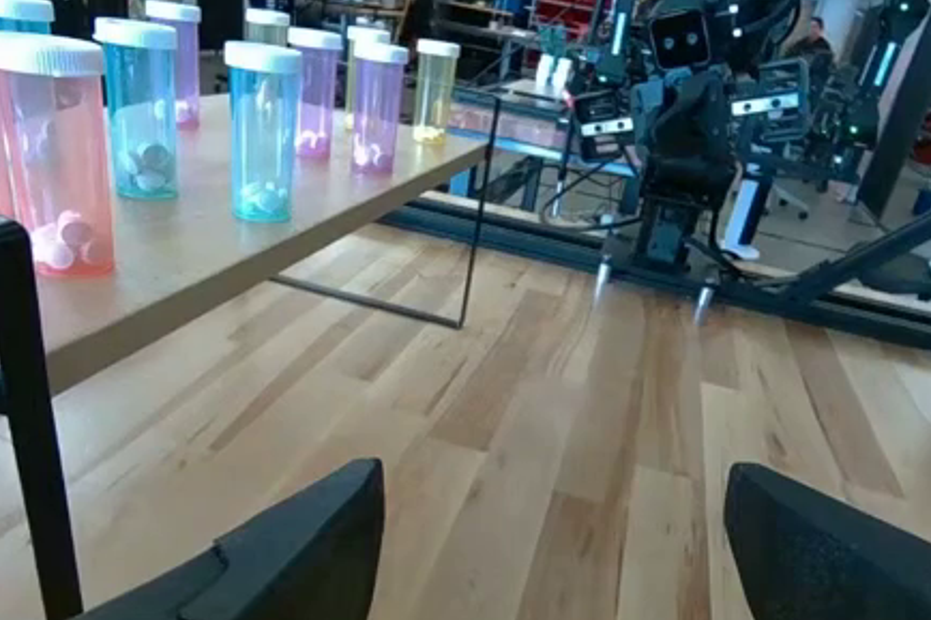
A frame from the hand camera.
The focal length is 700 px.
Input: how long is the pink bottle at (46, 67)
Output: Approx. 6.1 cm.
